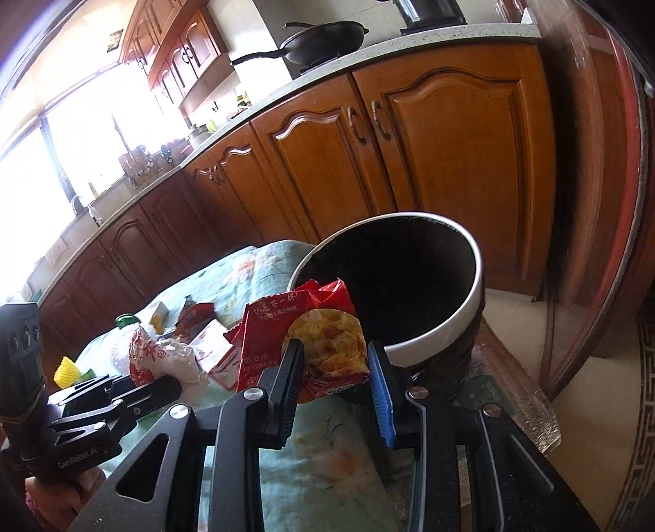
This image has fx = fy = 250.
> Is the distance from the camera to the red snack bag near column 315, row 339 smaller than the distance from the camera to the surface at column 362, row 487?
yes
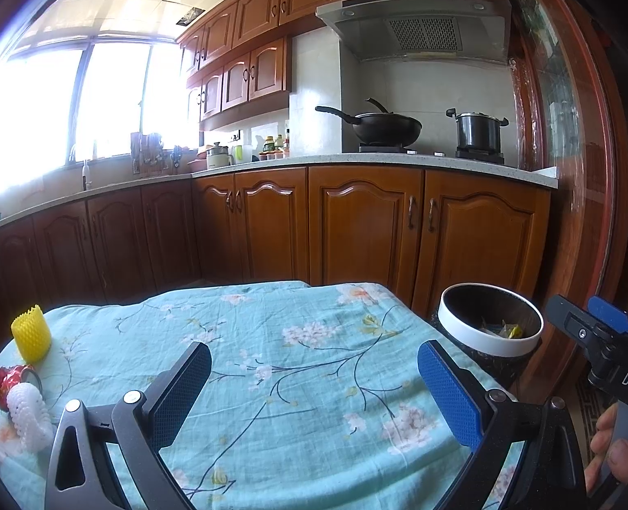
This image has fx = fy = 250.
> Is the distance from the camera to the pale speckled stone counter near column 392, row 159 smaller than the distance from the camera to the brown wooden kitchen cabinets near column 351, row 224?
yes
